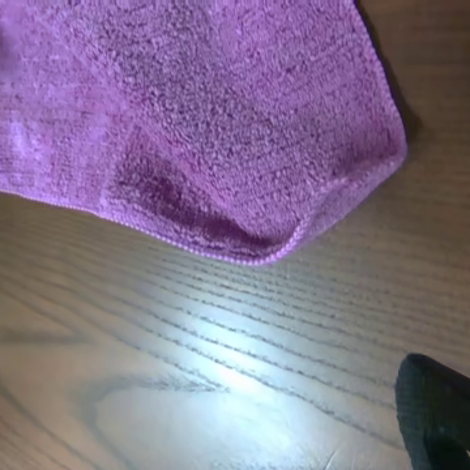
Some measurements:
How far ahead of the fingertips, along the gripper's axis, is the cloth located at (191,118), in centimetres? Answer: About 12.1cm.
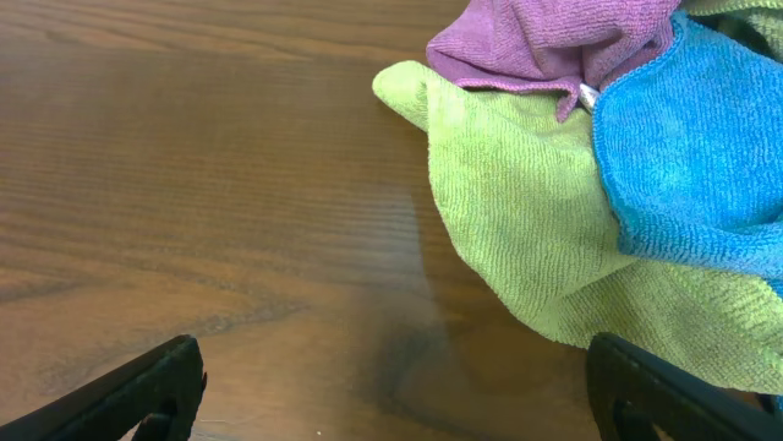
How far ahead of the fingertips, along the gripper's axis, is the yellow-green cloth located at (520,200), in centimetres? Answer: About 8.1cm.
